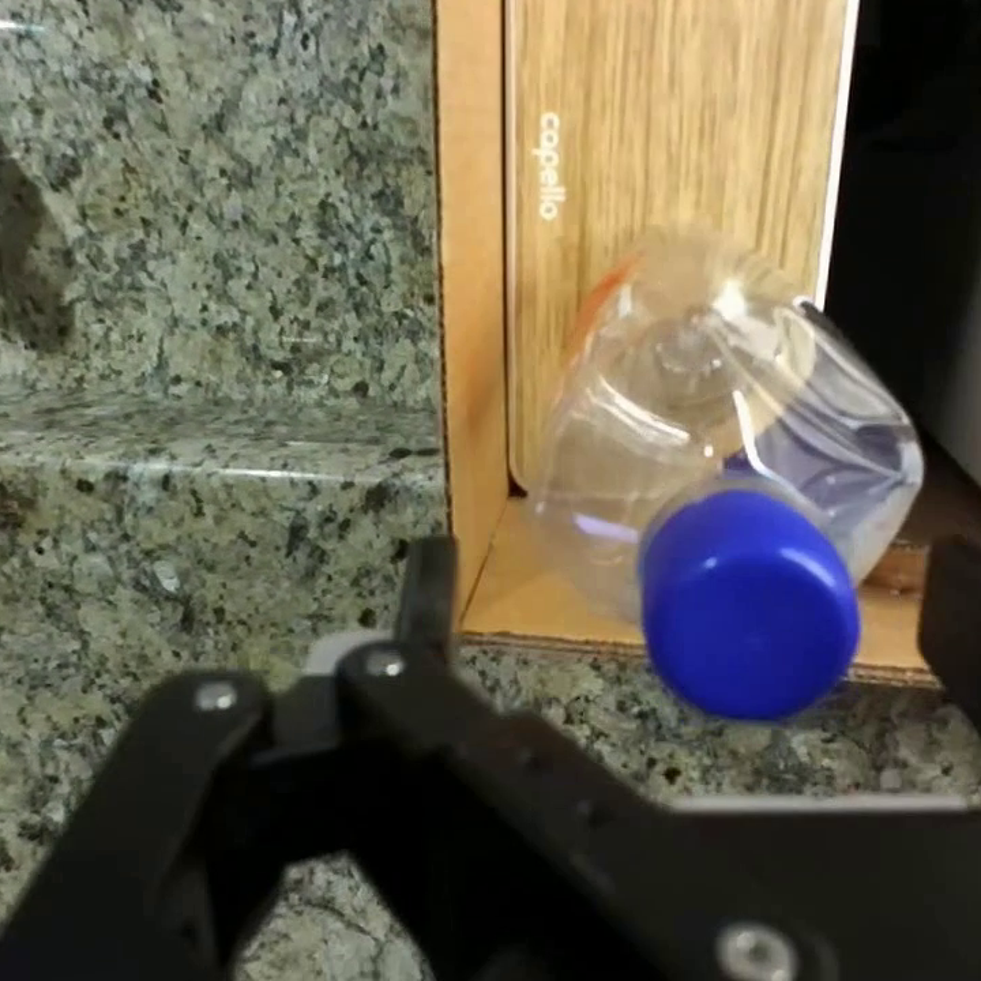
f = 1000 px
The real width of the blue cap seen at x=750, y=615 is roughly 2.9 centimeters.
